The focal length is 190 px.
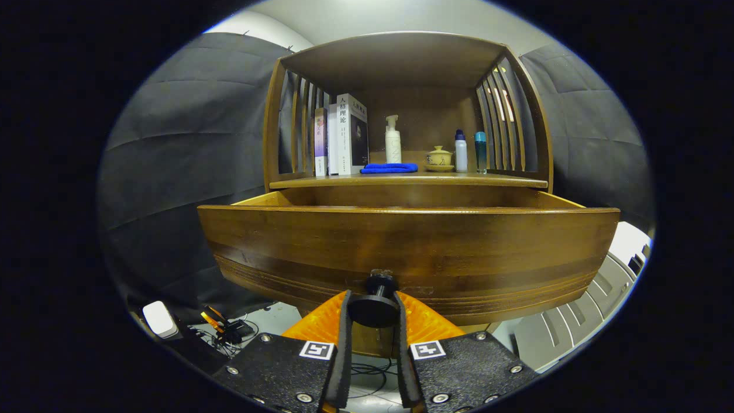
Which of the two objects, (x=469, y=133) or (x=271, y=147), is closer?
(x=271, y=147)

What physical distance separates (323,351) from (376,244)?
99 mm

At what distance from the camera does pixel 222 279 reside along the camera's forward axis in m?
0.677

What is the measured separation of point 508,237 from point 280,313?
1.084 meters

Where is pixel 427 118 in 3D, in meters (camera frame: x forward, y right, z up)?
(0.551, 0.198, 0.337)

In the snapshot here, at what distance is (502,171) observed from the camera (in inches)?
15.49

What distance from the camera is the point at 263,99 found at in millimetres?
825

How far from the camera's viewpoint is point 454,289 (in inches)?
5.60

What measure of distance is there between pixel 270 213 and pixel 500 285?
229 mm

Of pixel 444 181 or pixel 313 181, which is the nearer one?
pixel 444 181

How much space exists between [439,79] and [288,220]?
644 mm

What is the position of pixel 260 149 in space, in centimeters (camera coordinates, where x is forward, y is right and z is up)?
(86.9, -56.7, 35.4)

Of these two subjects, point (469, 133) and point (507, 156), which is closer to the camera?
point (507, 156)

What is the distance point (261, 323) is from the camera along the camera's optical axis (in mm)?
690

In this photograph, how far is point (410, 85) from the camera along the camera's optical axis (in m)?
0.520

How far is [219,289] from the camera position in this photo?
642 millimetres

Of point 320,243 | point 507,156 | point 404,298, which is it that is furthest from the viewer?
point 507,156

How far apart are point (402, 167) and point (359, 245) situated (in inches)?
14.00

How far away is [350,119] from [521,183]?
16.58 inches

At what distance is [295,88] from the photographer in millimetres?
390

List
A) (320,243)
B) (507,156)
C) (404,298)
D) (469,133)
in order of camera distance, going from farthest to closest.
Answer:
(469,133)
(507,156)
(320,243)
(404,298)

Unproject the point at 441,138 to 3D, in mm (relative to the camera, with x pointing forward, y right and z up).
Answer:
(556, 240, 258)

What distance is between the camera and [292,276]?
0.175 meters
